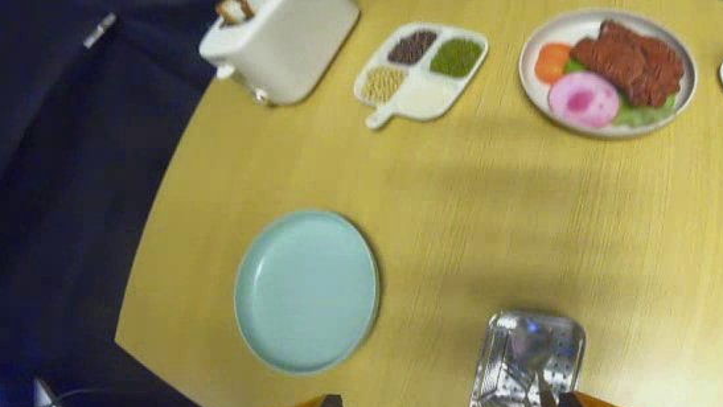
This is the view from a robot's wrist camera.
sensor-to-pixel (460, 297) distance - 0.408 meters
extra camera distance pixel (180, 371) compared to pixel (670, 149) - 0.208 meters
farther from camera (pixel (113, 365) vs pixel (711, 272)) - pixel (113, 365)
